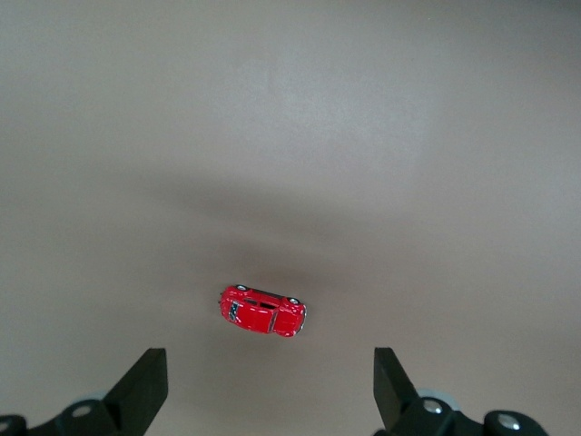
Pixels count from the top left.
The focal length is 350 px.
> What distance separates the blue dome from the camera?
I don't see any blue dome in this image.
> Find the red beetle toy and give the pixel.
(262, 310)
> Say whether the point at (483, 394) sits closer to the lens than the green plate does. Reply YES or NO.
This photo doesn't show any green plate.
